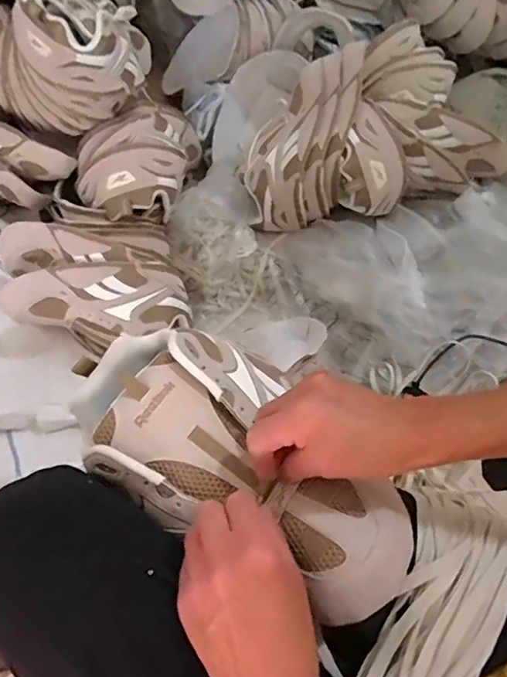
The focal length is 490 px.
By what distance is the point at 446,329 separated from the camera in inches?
28.78

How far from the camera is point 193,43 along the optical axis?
98.6cm

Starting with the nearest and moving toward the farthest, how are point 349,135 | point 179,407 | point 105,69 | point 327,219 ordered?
1. point 179,407
2. point 105,69
3. point 349,135
4. point 327,219

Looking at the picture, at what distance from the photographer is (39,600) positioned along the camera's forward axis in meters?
0.264

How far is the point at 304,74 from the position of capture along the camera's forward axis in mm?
736

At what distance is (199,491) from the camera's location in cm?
32.5

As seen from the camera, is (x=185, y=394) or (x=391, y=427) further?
(x=185, y=394)

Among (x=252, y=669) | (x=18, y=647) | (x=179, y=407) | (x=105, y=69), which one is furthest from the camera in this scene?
(x=105, y=69)

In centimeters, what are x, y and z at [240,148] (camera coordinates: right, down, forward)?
(-2.3, -34.7, 89.9)

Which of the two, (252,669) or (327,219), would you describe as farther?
(327,219)

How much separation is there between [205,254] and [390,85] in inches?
16.52

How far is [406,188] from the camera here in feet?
2.658

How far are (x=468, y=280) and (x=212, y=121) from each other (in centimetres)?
53.8

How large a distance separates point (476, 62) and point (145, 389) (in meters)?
1.063

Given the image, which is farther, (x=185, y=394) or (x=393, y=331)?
(x=393, y=331)

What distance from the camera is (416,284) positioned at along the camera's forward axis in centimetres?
74.8

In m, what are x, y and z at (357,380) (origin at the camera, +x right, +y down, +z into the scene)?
(0.161, 0.066, 0.764)

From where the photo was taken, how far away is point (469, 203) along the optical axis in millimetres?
742

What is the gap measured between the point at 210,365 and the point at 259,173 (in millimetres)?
502

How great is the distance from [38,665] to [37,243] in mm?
562

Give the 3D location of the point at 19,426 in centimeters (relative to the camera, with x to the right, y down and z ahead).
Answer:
(-33.1, 12.5, 69.5)

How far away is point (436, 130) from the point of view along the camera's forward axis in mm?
751

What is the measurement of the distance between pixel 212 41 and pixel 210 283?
0.498m
